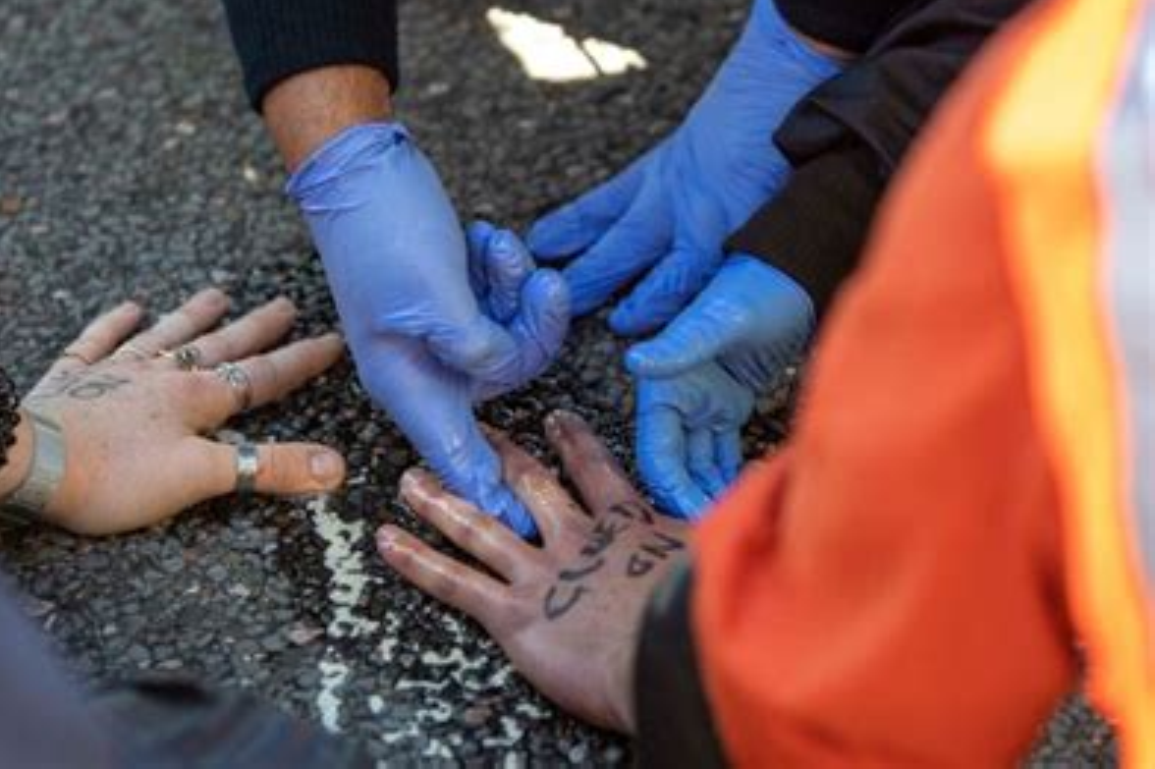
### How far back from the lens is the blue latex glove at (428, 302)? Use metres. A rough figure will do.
~1.28 m.

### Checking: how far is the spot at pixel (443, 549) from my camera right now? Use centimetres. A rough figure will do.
~130 cm.

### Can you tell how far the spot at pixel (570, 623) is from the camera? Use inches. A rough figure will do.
~48 in.

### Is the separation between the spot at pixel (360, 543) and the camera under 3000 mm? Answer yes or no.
Yes.

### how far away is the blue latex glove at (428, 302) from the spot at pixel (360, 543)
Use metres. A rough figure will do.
~0.11 m.

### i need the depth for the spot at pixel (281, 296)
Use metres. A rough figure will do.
~1.43 m.

